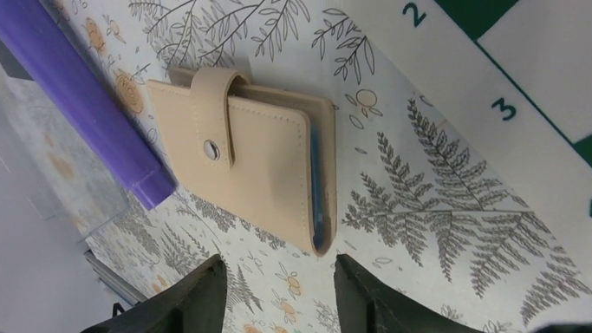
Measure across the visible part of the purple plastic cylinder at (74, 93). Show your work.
Physical span ≈ 3.1 cm
Edge pixels: (58, 107), (95, 77)
Span in pixels = √((95 - 58)² + (107 - 77)²) = 48 px
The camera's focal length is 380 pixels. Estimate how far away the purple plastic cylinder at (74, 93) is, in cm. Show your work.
Distance from the camera = focal length × physical span / span in pixels = 380 × 3.1 / 48 = 24.5 cm
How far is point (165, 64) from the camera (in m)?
0.20
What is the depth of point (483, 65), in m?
0.10
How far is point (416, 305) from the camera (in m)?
0.09
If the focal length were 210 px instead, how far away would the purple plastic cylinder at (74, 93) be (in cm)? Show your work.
Distance from the camera = focal length × physical span / span in pixels = 210 × 3.1 / 48 = 13.6 cm
